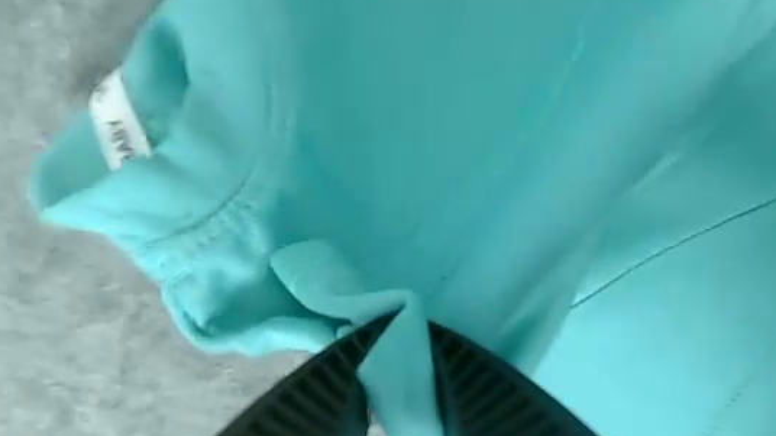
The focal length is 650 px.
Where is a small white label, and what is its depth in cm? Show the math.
Location: (119, 118)
Edges: (95, 127), (134, 112)
Span in pixels = √((134 - 95)² + (127 - 112)²) = 42 px
Actual span ≈ 1.0 cm
Distance from the camera = focal length × actual span / span in pixels = 650 × 1.0 / 42 = 15.5 cm
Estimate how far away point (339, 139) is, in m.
0.165
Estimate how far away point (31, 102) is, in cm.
18.8
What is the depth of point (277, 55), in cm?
15.7
